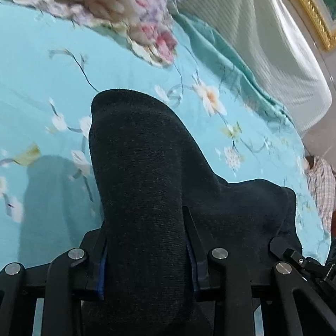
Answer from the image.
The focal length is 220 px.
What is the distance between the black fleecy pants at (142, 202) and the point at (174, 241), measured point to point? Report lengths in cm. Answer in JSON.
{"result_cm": 2.3}
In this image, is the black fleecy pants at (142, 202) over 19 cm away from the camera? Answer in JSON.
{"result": false}
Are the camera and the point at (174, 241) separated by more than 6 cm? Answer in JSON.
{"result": true}
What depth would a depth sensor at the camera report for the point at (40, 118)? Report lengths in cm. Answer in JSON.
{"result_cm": 17.5}
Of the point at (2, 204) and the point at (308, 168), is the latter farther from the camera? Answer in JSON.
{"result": true}
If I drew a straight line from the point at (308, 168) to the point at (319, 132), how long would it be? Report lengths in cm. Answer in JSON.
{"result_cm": 28.2}
